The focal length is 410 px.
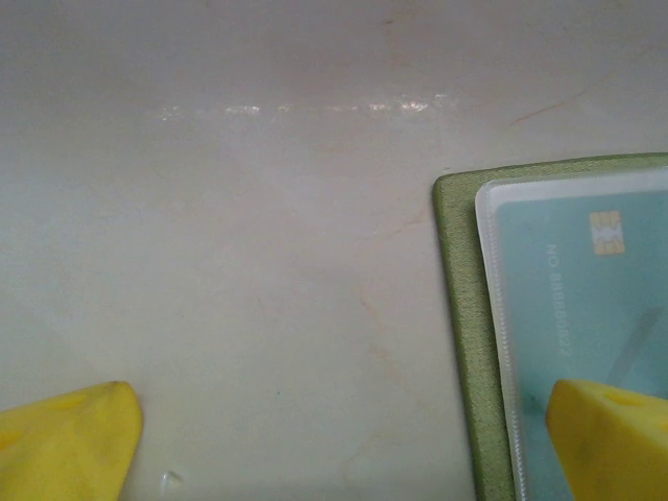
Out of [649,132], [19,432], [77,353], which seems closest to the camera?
[19,432]

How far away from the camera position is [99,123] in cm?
10.4

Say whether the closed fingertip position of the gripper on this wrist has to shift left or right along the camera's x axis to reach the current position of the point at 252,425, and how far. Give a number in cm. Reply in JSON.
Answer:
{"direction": "left", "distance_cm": 2.1}

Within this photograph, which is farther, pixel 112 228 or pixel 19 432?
pixel 112 228

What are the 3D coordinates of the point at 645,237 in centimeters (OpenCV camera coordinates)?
(8.2, -0.3, 10.8)

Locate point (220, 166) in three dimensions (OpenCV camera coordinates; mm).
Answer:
(-29, -21, 105)

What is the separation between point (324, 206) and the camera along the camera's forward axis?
0.348ft

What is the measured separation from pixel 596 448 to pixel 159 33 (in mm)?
140

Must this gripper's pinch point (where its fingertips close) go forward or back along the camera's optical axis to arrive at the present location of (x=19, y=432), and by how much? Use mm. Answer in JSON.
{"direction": "back", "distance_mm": 23}

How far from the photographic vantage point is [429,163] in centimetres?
11.0

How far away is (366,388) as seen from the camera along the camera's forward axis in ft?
0.329

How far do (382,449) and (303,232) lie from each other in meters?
0.056

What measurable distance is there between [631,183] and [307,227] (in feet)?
0.296

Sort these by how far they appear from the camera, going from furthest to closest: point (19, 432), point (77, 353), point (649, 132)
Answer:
point (649, 132), point (77, 353), point (19, 432)

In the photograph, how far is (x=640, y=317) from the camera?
0.103m

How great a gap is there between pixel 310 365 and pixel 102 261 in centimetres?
5.7

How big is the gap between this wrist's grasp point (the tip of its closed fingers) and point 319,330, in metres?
0.018

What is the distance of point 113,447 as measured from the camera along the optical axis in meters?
0.085

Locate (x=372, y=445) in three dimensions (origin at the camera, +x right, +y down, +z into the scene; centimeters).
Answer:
(0.9, 4.7, 9.8)

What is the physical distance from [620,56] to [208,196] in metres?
0.125

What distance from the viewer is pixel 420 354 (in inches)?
4.03

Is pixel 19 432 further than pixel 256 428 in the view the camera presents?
No

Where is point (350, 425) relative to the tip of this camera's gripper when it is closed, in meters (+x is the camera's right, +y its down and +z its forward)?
(0.002, 0.007, 0.005)

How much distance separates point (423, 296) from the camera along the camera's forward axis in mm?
105

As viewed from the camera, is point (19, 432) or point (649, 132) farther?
point (649, 132)

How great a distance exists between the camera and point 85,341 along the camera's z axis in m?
0.097
